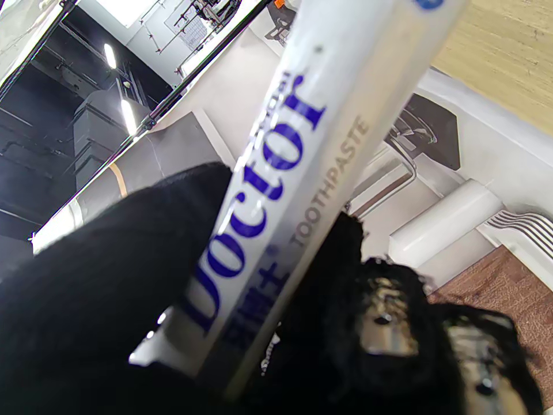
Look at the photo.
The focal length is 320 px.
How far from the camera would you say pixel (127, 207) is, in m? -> 0.070 m
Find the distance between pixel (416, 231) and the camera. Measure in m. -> 0.458 m
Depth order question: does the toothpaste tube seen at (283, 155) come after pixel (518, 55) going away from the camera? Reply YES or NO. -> NO
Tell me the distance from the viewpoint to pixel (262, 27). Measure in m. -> 0.870 m
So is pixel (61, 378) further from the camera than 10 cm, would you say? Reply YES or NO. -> NO
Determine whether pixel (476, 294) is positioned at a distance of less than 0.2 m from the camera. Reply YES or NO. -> NO
